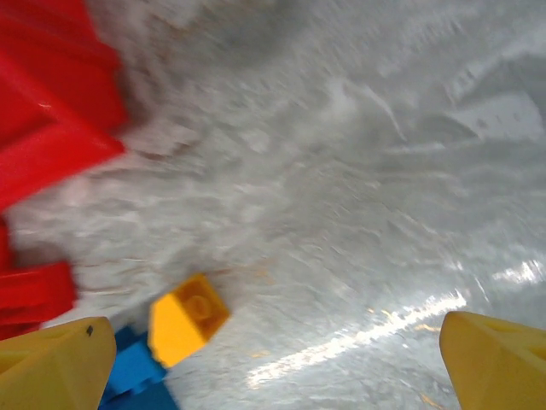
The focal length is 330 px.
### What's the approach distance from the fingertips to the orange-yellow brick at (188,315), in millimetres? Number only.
56

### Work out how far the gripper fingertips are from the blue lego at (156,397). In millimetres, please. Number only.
153

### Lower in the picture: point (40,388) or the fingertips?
point (40,388)

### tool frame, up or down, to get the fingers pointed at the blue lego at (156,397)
down

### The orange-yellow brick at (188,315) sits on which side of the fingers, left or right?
left

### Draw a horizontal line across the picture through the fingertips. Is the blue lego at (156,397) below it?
yes

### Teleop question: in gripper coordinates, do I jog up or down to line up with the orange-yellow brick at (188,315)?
down

